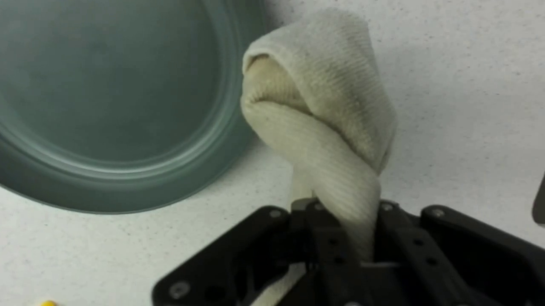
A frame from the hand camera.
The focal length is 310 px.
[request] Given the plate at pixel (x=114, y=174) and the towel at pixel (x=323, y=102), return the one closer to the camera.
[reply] The towel
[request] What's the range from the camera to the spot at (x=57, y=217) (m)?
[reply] Approx. 0.300 metres
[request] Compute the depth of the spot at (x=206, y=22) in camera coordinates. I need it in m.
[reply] Approx. 0.234 metres
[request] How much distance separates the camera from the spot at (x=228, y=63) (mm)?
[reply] Approx. 246 millimetres
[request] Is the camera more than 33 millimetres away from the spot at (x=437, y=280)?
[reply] Yes
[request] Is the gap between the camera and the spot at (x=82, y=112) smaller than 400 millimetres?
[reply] Yes
